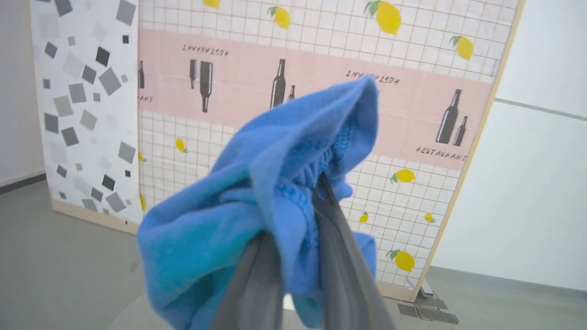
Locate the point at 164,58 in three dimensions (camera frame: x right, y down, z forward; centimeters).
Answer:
(-46.9, -35.8, 80.7)

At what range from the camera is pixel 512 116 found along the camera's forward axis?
2.881 ft

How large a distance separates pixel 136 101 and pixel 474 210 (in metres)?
1.522

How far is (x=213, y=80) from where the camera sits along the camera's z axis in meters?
0.805

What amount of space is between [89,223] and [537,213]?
2.150 m

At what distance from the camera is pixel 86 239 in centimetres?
98.8

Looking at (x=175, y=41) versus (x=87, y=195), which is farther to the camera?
(x=87, y=195)

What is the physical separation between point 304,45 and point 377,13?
243mm

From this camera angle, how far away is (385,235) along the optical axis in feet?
2.861

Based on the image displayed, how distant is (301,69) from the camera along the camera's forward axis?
75.9 centimetres

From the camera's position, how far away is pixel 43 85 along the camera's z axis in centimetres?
89.8

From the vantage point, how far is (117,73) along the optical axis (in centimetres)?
84.3

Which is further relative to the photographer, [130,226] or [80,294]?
[130,226]

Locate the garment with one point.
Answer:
[275, 151]

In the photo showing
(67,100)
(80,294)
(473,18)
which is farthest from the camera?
(67,100)

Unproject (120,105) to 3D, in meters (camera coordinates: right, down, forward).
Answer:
(-0.692, -0.205, 0.877)

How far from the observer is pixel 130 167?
94.4cm

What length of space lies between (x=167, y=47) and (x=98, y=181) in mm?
697
